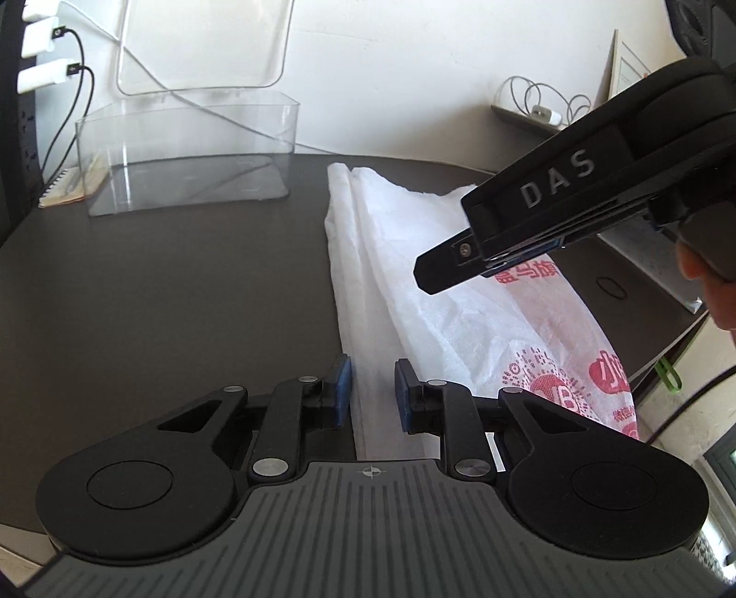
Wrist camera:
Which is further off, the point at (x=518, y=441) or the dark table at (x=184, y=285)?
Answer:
The dark table at (x=184, y=285).
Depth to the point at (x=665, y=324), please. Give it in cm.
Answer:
Roughly 30.5 cm.
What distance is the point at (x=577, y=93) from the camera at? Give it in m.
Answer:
Roughly 0.612 m.
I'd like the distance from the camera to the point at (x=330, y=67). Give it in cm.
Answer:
Roughly 42.9 cm.
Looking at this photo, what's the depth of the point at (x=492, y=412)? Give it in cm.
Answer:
Roughly 9.1 cm.
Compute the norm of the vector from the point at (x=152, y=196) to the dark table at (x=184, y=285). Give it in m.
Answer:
Roughly 0.138 m.
